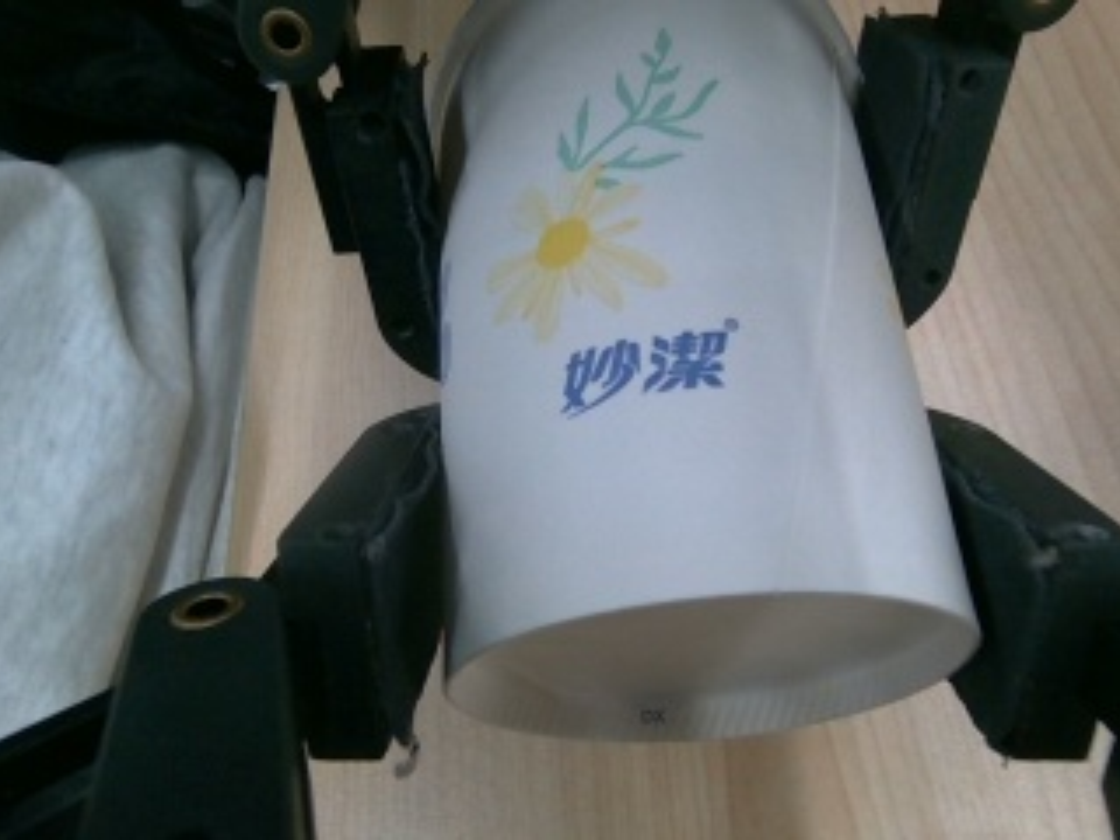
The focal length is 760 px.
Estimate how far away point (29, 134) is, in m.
0.256
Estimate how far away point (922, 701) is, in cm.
15.1
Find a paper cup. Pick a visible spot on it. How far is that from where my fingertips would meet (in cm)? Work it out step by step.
Where the fingertips would meet: pixel (667, 463), depth ≈ 11.2 cm
Paper cup: pixel (708, 575), depth ≈ 5.9 cm
Forward = object depth - fingertip depth = 5.9 - 11.2 = -5.3 cm
Right of the fingertips ≈ -0.1 cm
Down from the fingertips ≈ 0.6 cm
Distance = sqrt(forward^2 + right^2 + down^2) = sqrt((-5.3)^2 + (-0.1)^2 + 0.6^2) = 5.3 cm
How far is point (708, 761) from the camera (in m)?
0.154
